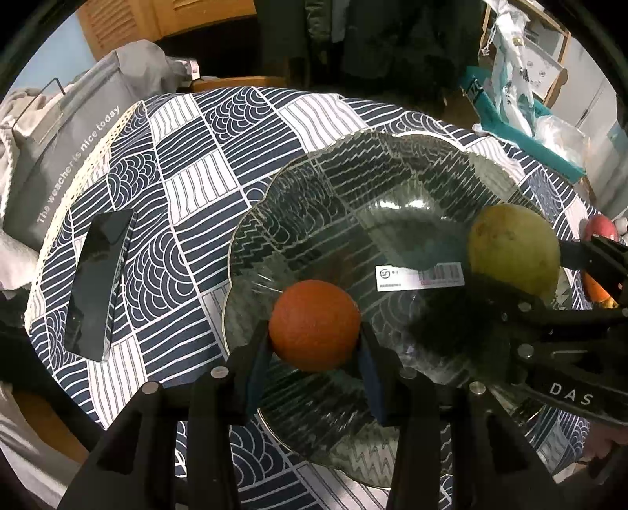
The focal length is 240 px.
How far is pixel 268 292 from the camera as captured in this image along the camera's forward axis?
177 millimetres

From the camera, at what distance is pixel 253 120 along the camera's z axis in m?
0.225

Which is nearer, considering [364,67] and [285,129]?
[285,129]

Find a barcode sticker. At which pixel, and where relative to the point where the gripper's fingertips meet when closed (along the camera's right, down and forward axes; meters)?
[420, 277], offset (0.084, -0.025, 0.042)

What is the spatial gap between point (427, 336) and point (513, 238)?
95mm

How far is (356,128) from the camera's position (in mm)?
215

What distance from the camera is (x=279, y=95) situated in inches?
8.75

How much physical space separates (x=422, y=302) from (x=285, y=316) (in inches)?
4.50

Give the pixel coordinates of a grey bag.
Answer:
(59, 157)

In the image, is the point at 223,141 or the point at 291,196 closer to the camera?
the point at 291,196

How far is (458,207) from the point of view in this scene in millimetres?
178

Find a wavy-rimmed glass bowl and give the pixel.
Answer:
(298, 204)

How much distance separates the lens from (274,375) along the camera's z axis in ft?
0.491

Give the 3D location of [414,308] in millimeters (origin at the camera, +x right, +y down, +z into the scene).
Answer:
(75, 33, 166)

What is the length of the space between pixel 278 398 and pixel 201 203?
17.6 centimetres

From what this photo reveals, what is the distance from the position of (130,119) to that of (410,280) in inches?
16.96

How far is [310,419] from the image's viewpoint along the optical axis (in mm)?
135

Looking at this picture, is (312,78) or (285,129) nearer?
(285,129)

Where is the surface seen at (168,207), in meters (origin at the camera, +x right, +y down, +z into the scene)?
(-0.141, -0.056, 0.202)

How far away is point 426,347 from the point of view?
0.506 ft

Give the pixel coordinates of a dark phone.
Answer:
(98, 283)

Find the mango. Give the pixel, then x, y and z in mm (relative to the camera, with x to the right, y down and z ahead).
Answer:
(514, 251), at (103, -7, 91)
